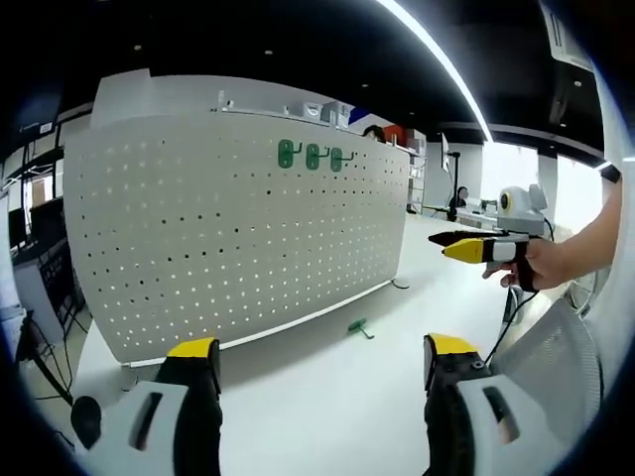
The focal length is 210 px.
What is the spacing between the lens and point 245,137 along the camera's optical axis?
0.252m

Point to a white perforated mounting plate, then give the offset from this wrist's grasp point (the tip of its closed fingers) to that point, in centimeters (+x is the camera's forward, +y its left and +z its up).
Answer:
[238,218], offset (15.7, 11.3, 8.4)

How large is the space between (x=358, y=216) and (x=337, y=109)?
280.9 centimetres

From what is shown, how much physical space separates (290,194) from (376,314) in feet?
1.039

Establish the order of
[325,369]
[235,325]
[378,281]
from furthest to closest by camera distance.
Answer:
[378,281], [235,325], [325,369]

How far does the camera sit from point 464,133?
3.842 metres

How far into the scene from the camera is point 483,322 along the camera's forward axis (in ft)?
1.200

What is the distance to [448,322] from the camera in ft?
1.275

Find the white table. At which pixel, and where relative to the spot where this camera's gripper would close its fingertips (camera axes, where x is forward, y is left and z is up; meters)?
[327, 397], offset (0.115, -0.013, -0.169)

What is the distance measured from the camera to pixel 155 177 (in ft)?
0.633

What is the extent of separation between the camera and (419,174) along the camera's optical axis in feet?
14.354

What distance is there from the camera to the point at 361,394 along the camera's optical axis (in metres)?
0.242

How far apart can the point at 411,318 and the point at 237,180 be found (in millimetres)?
436

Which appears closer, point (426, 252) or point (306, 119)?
point (426, 252)

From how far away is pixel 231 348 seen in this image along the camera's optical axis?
0.315 m

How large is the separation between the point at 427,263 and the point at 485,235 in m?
0.525

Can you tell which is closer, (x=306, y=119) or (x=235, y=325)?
(x=235, y=325)

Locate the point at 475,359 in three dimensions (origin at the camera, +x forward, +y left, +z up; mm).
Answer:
(67, -73, -55)

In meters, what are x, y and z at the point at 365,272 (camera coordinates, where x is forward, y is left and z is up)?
(0.500, -0.110, -0.073)
